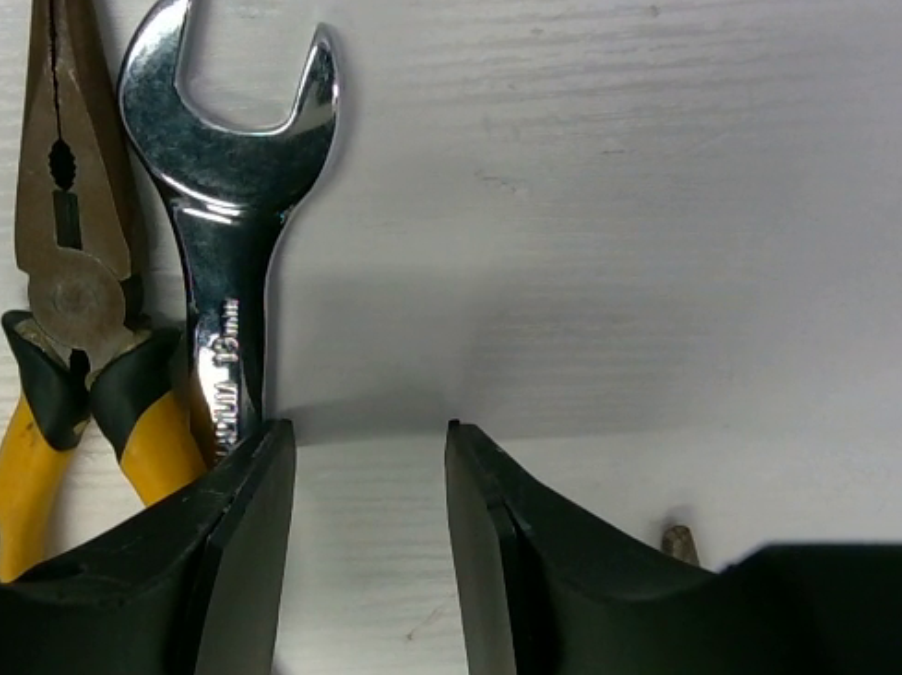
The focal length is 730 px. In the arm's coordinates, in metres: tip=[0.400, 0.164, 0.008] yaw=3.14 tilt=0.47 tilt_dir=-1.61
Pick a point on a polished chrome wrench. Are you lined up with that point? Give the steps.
Polished chrome wrench: at (231, 183)
Where the gripper would land: (366, 432)
Offset right in the image ~ -0.023 m
Offset up in the image ~ 0.052 m
Image right, in the arm's axes = (cos(yaw), sin(yaw)) = (cos(3.14), sin(3.14)) = (-1.000, 0.002)
Image up, in the arm's axes = (-sin(yaw), cos(yaw)) = (-0.002, -1.000)
Move = offset right * image right + offset up * image up = -0.023 * (-1.000, 0.002) + 0.052 * (-0.002, -1.000) = (0.023, -0.052) m
Goal = tip + move = (0.400, 0.164) + (0.023, -0.052) = (0.423, 0.112) m
Length of the move = sqrt(0.023**2 + (-0.052)**2) = 0.057 m
Lined up (within 0.02 m)? 0.057 >= 0.02, so no
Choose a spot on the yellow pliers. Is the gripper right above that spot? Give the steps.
Yellow pliers: at (91, 358)
Where the gripper would land: (366, 432)
Offset right in the image ~ -0.050 m
Offset up in the image ~ 0.023 m
Image right, in the arm's axes = (cos(yaw), sin(yaw)) = (cos(3.14), sin(3.14)) = (-1.000, 0.002)
Image up, in the arm's axes = (-sin(yaw), cos(yaw)) = (-0.002, -1.000)
Move = offset right * image right + offset up * image up = -0.050 * (-1.000, 0.002) + 0.023 * (-0.002, -1.000) = (0.050, -0.023) m
Goal = tip + move = (0.400, 0.164) + (0.050, -0.023) = (0.450, 0.141) m
Length of the move = sqrt(0.050**2 + (-0.023)**2) = 0.055 m
Lined up (within 0.02 m)? 0.055 >= 0.02, so no
